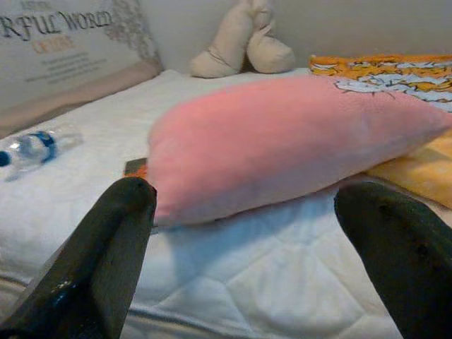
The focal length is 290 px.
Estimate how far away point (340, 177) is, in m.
0.362
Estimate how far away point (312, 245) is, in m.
0.330
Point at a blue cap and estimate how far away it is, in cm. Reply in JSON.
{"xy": [5, 159], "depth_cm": 52.3}
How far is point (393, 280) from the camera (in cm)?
7.6
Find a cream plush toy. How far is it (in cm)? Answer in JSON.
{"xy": [245, 31], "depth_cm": 119.2}
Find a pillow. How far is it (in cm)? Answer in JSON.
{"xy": [242, 147], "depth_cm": 31.4}
